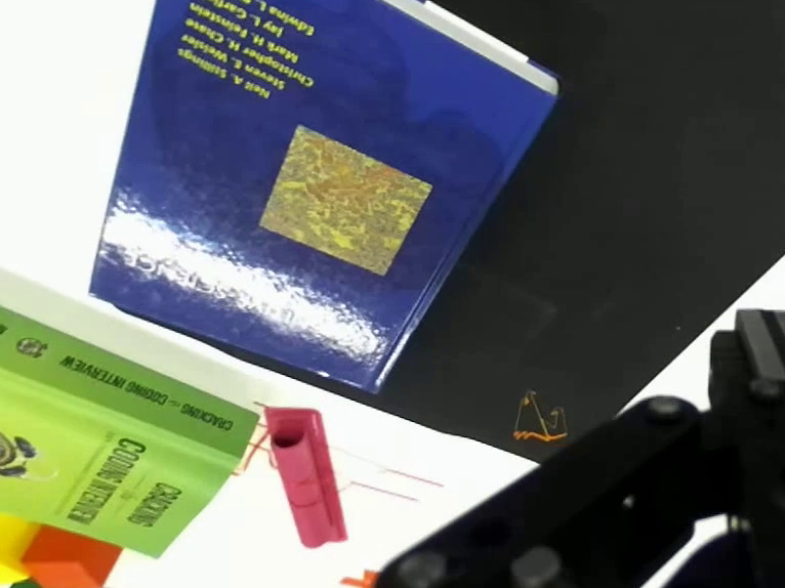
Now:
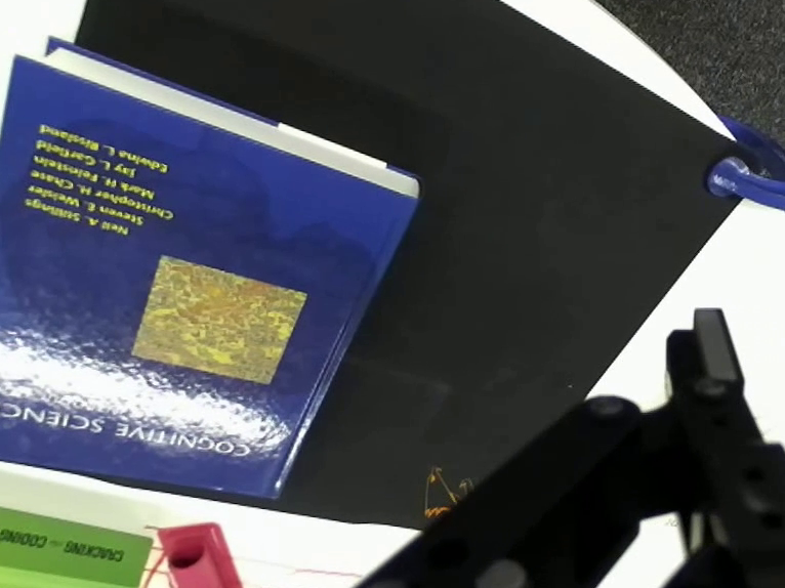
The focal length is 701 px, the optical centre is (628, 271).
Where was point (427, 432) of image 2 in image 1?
[528, 353]
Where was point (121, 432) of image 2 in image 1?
[242, 302]
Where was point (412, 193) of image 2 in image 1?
[552, 91]
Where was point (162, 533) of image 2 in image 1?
[268, 411]
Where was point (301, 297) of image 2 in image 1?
[426, 188]
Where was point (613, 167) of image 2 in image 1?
[766, 91]
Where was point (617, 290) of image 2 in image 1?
[747, 231]
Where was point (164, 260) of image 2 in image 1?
[300, 130]
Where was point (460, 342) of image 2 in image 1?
[575, 264]
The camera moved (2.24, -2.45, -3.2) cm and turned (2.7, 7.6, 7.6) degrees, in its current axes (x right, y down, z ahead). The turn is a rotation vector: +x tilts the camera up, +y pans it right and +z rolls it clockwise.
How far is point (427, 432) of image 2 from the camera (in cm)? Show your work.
Match in image 1: (528, 353)
Lens distortion: small
Corrected for the turn = (528, 353) rotated by (-2.7, -7.6, -7.6) degrees = (444, 409)
Shift in y = 409 - 432 = -23 px
Pixels from centre = 409 - 271 = 138 px
Depth = (focal length * move down - pixels from centre * move ahead) / shift = (701 * (-2.45) - 138 * (-3.2)) / (-23) = (-1717.45 - (-441.6)) / (-23) = -1275.85 / (-23) = 55.5 cm
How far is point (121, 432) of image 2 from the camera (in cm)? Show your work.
Match in image 1: (242, 302)
Lens distortion: small
Corrected for the turn = (242, 302) rotated by (-2.7, -7.6, -7.6) degrees = (119, 402)
Shift in y = 402 - 432 = -30 px
Pixels from centre = 402 - 271 = 131 px
Depth = (focal length * move down - pixels from centre * move ahead) / shift = (701 * (-2.45) - 131 * (-3.2)) / (-30) = (-1717.45 - (-419.2)) / (-30) = -1298.25 / (-30) = 43.3 cm
